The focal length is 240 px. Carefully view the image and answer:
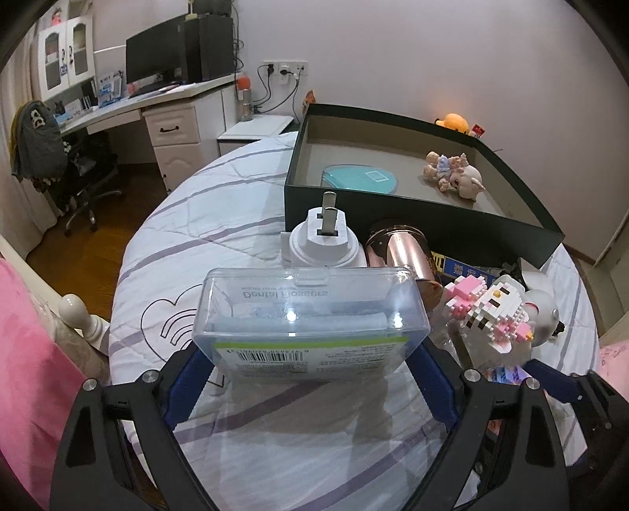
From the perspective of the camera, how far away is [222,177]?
0.239m

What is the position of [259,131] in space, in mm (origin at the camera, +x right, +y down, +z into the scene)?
(-245, -633, 1068)

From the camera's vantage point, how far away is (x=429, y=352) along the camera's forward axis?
0.278 ft

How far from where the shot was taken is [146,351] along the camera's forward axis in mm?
115

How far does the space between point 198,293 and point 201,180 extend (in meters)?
0.149

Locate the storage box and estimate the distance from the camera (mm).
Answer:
(412, 220), 150 mm

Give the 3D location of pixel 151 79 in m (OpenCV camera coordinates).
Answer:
(-1.028, -1.177, 0.994)

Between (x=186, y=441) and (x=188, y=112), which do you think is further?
(x=188, y=112)

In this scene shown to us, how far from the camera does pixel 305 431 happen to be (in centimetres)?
9.7

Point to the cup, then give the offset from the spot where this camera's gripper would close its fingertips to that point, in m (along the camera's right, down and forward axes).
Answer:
(405,251), offset (0.056, -0.039, 0.003)

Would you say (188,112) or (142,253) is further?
(188,112)

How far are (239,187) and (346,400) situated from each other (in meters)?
0.206

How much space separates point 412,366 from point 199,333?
0.089 meters

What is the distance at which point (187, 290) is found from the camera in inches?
5.73

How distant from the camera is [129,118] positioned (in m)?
0.779

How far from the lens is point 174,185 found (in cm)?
108.4

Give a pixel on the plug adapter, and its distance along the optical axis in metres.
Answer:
(324, 241), 0.116 metres

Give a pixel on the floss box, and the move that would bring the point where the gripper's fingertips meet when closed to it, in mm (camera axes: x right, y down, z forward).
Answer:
(310, 318), offset (1, -15, -50)

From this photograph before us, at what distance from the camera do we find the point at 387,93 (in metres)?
1.042

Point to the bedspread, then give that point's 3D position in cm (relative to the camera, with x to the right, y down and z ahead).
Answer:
(220,197), at (-8.4, -5.9, 21.4)

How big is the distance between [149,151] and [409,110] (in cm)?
192.2

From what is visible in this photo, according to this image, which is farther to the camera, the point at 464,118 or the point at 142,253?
the point at 464,118
